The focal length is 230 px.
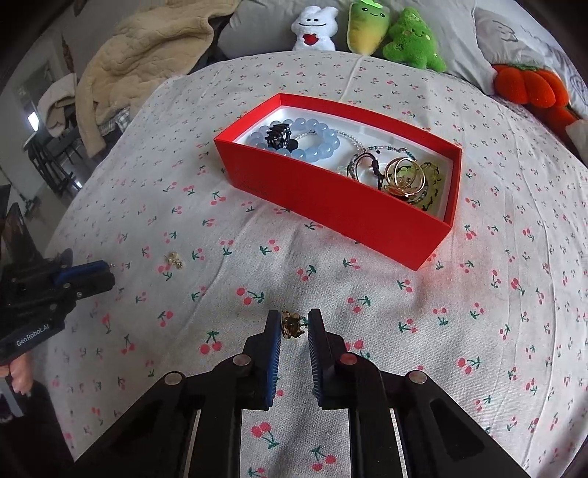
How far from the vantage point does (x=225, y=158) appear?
0.549 ft

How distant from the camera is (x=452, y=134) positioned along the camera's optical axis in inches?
8.34

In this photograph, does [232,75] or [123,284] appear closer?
[123,284]

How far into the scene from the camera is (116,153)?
0.384m

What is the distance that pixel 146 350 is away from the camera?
12.7 centimetres

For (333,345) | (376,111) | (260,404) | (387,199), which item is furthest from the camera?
(376,111)

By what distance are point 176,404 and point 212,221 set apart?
0.151m

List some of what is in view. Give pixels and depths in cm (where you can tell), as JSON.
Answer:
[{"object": "beige blanket", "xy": [147, 55]}, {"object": "gold ring", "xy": [292, 325]}, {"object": "open red box", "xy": [331, 205], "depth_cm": 14.5}]

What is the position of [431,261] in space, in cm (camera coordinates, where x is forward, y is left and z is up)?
(14.6, -10.0, -0.3)

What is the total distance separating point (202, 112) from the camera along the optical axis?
0.988ft

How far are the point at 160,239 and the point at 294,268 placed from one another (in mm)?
123

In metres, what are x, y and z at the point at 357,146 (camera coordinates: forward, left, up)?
(0.159, -0.049, 0.089)

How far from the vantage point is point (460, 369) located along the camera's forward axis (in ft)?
0.332

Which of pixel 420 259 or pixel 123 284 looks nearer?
pixel 420 259

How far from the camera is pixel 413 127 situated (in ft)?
0.461

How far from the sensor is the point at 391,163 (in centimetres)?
14.8

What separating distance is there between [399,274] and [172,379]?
5.67 inches

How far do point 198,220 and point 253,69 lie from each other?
37.0cm
